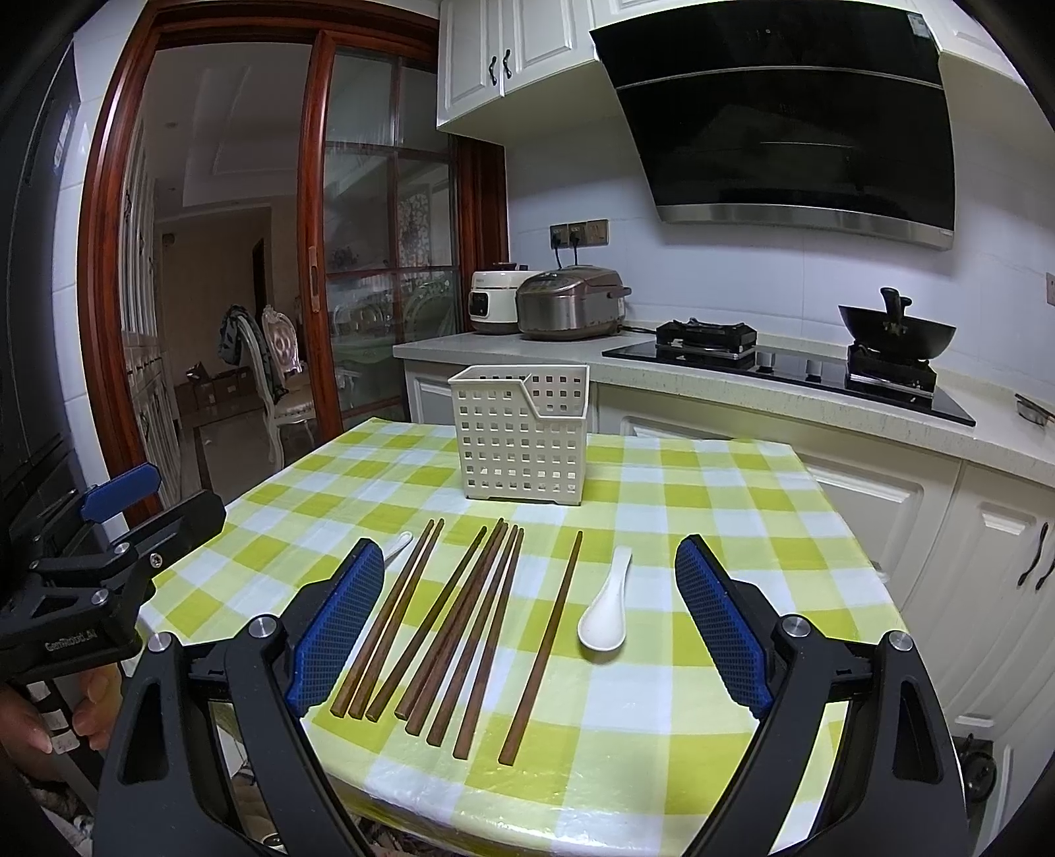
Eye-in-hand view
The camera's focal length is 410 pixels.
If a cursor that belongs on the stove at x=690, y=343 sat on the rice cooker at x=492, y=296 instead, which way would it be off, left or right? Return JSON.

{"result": "left"}

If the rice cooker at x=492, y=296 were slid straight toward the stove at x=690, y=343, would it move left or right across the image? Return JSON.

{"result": "right"}

